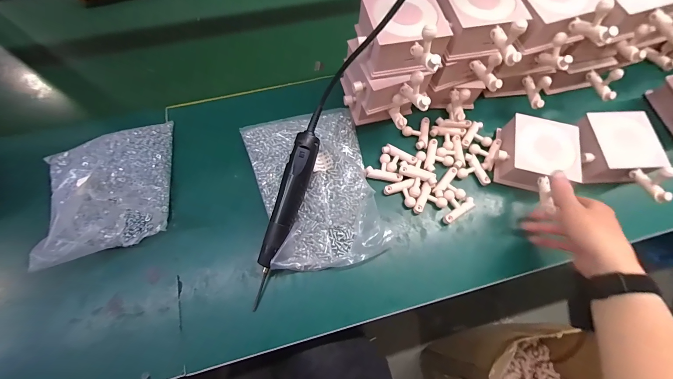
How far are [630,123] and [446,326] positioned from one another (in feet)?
2.79

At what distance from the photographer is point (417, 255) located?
0.46 metres

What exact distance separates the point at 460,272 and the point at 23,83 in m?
0.93

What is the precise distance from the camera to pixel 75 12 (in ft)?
2.53

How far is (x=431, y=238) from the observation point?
1.514ft

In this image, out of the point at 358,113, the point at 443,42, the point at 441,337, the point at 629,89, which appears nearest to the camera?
the point at 443,42

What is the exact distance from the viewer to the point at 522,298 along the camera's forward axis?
1.07m

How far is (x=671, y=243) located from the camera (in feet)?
3.35

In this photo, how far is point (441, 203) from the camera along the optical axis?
18.51 inches

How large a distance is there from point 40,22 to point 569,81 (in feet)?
3.73

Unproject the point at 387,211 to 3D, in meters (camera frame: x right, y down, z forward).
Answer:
(0.083, 0.036, 0.478)

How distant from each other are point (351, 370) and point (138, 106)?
67.8cm

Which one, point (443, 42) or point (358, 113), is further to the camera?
point (358, 113)

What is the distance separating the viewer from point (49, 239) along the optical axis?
14.82 inches

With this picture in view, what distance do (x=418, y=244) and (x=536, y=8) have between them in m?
0.37

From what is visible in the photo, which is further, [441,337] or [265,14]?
[441,337]

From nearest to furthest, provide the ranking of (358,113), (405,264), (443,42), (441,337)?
(443,42), (405,264), (358,113), (441,337)

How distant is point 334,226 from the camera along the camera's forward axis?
449 mm

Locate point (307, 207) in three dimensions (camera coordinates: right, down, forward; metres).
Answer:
(-0.043, 0.027, 0.440)

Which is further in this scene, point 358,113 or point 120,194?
point 358,113

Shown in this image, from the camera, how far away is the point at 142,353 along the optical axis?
0.40 meters

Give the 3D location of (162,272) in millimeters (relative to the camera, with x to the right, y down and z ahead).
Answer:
(-260, 125, 435)

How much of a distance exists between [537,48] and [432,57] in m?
0.22
